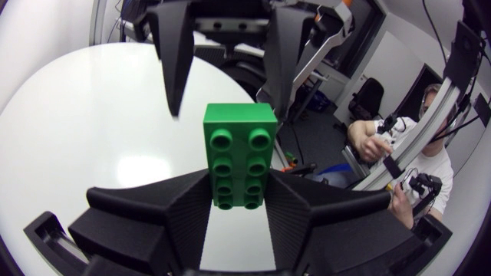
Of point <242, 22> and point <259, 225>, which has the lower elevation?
point <259, 225>
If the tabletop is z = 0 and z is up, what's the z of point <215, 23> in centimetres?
29.4cm
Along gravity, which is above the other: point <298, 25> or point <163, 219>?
point <298, 25>
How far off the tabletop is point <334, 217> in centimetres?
28.6cm
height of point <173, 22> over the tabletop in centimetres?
29.3cm
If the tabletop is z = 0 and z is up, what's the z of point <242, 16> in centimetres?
30.7cm
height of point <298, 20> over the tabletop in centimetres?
32.3cm
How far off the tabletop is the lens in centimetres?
31.6cm
